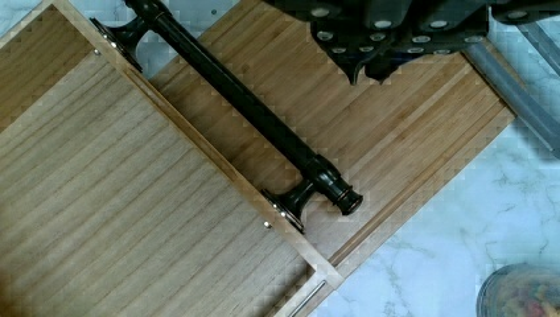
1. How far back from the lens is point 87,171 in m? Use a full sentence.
The estimated depth of point 87,171 from the camera is 0.422 m.
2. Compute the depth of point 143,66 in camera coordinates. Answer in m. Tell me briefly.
Point 143,66 appears at a camera distance of 0.451 m.
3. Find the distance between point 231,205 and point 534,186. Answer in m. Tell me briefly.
The distance from point 231,205 to point 534,186 is 0.309 m.
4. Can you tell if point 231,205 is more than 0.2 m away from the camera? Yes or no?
yes
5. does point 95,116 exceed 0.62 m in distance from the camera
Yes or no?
no
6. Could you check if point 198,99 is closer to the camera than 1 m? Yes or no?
yes
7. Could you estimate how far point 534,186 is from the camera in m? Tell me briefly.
The depth at point 534,186 is 0.418 m.
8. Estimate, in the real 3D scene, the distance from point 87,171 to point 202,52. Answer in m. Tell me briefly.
The estimated distance from point 202,52 to point 87,171 is 0.173 m.
